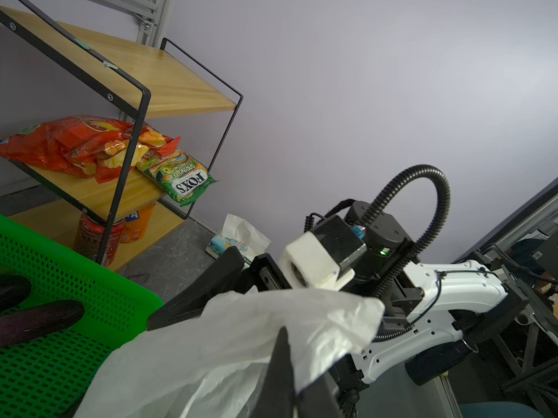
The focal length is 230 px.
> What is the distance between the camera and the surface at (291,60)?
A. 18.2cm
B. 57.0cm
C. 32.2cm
B.
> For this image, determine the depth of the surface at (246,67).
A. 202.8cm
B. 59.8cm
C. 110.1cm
B.
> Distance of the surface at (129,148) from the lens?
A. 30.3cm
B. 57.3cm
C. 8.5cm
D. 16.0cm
A.
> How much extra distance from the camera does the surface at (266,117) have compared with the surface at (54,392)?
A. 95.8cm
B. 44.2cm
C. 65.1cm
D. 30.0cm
D.
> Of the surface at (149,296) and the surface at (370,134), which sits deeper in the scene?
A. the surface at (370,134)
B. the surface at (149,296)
A.
